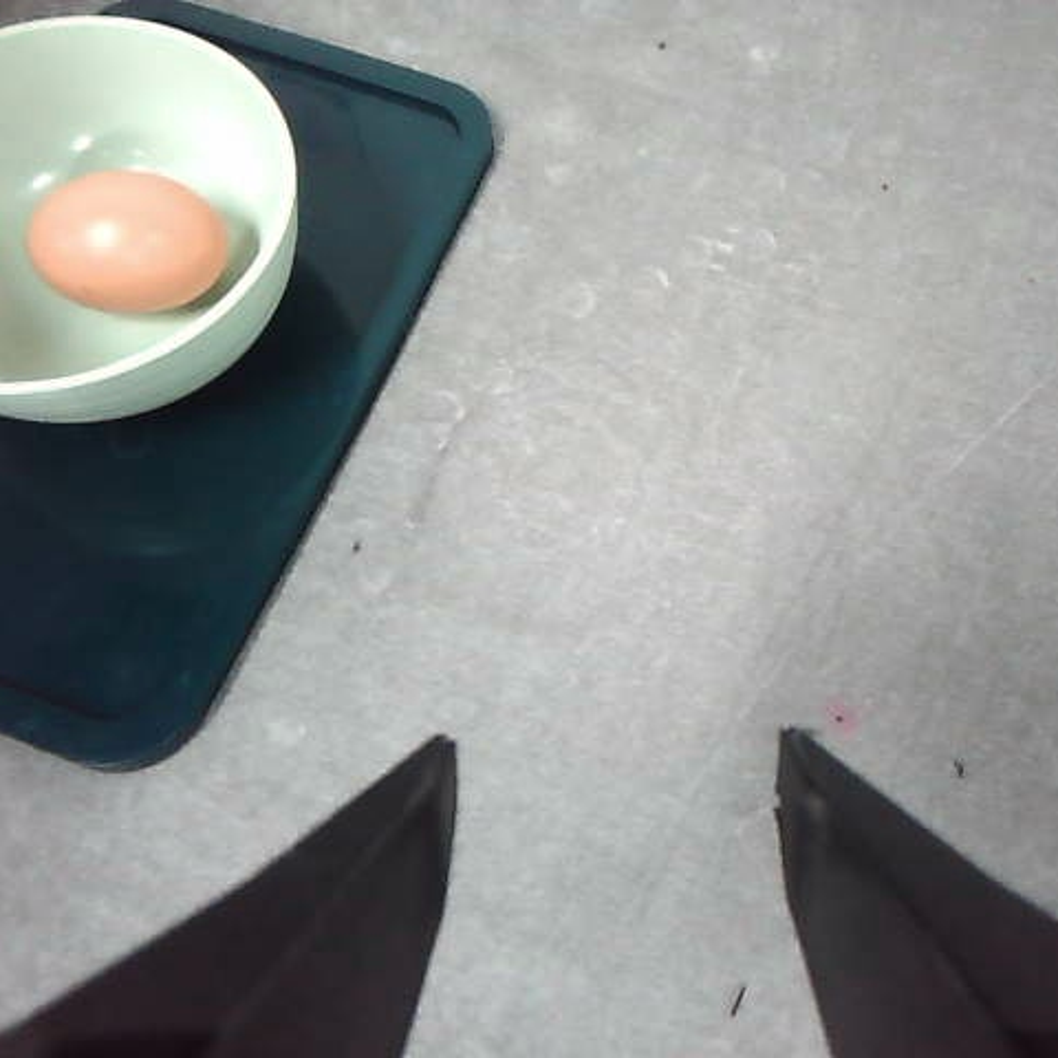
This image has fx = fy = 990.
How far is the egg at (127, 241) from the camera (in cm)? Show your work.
Real span ≈ 4.3 cm
Edges: (127, 170), (127, 311)
Span in pixels = 311 - 170 = 141 px
Depth = focal length × real span / span in pixels = 990 × 4.3 / 141 = 30.2 cm
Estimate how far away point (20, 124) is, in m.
0.319
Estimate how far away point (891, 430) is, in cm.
34.2
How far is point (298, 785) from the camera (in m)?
0.286
